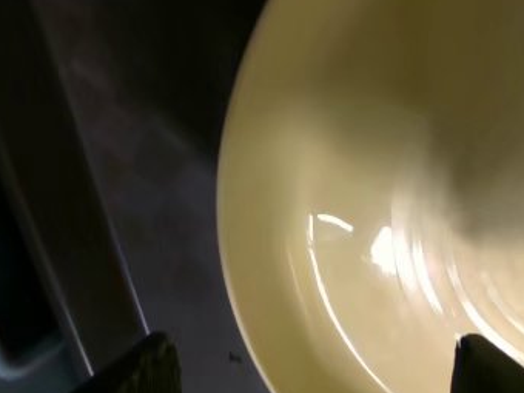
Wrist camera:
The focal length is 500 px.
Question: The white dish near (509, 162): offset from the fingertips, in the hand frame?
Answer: 0.043 m to the right, 0.031 m up and 0.025 m forward

